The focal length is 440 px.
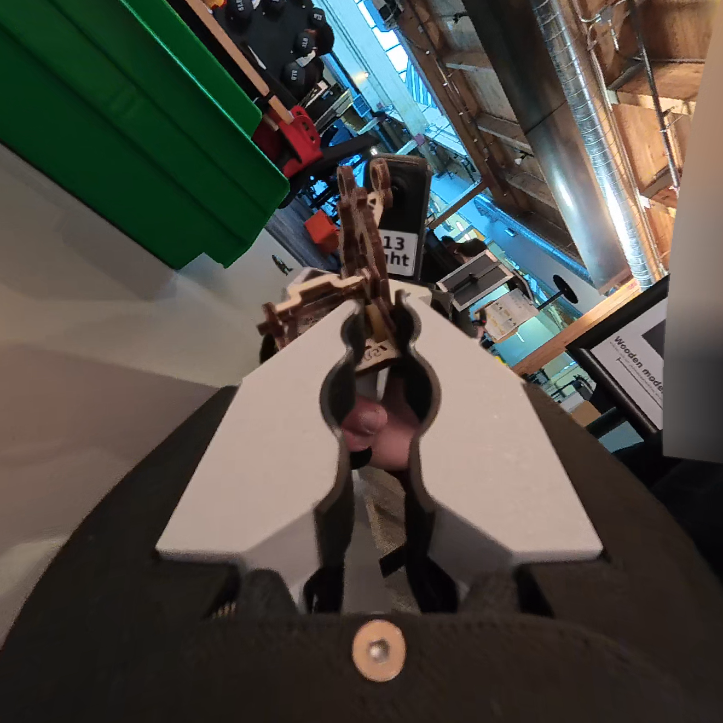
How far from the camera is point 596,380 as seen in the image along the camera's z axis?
24.70 inches

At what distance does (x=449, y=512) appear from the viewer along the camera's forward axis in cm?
6.8

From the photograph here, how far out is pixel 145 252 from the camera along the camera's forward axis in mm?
294

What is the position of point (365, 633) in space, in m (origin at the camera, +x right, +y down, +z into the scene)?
(0.001, 0.031, 0.053)

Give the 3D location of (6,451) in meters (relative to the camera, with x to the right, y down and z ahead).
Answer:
(-0.111, 0.028, 0.146)

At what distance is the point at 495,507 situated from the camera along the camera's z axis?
0.069m

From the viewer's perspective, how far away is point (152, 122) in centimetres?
24.5

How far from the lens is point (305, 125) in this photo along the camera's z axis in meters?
2.309

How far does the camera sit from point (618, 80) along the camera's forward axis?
373.0cm

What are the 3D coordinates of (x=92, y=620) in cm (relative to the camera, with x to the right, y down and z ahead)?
(-3.3, 3.2, 5.9)

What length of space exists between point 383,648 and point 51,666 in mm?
39

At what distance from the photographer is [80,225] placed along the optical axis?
255 mm

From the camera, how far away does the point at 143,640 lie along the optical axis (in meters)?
0.056
